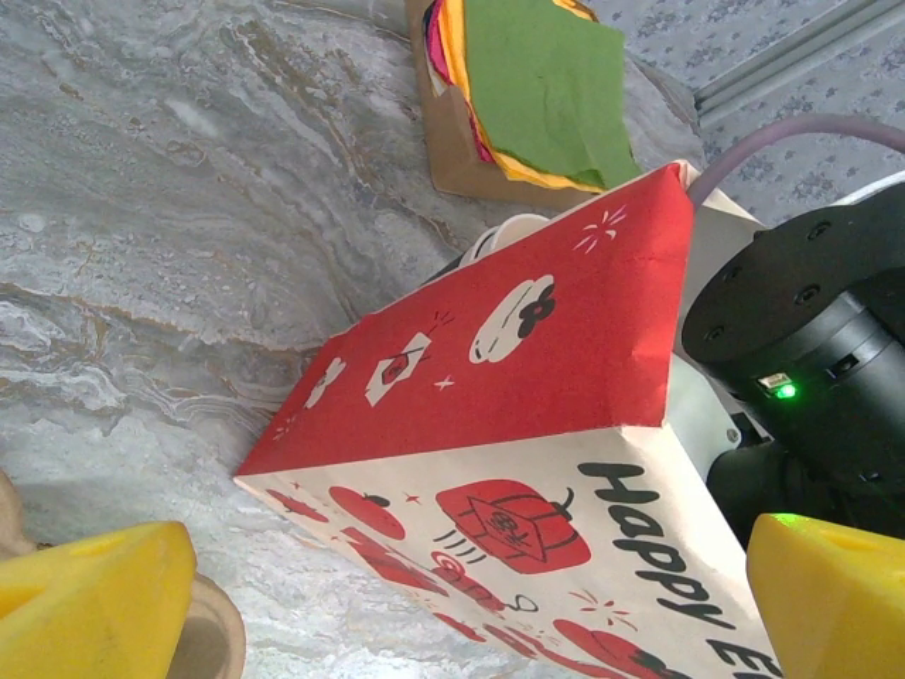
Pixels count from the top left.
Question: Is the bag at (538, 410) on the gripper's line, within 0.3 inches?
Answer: No.

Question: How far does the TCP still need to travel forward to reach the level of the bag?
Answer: Something like 1.9 inches.

